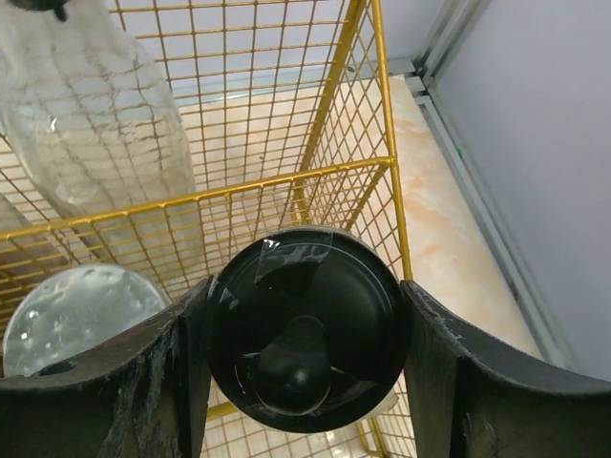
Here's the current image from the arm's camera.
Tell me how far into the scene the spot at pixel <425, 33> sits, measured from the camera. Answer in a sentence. The spot at pixel <425, 33> sits about 48.7 cm away.
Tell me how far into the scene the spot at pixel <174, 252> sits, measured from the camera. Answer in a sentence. The spot at pixel <174, 252> sits about 19.8 cm away.
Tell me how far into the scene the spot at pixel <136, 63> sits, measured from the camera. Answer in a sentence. The spot at pixel <136, 63> sits about 13.3 cm away.
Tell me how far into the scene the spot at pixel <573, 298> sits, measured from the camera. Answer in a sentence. The spot at pixel <573, 298> sits about 38.8 cm away.
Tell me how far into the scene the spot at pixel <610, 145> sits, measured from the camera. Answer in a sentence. The spot at pixel <610, 145> sits about 33.7 cm away.
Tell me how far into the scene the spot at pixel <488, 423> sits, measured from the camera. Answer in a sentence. The spot at pixel <488, 423> sits about 6.8 cm away.
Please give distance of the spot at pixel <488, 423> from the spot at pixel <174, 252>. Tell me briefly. About 16.1 cm, straight-line.
